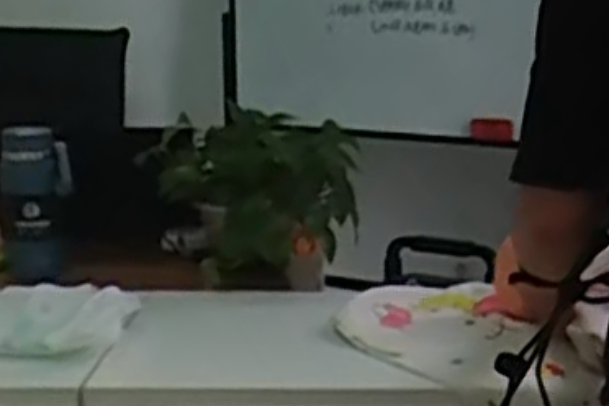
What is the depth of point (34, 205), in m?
1.543
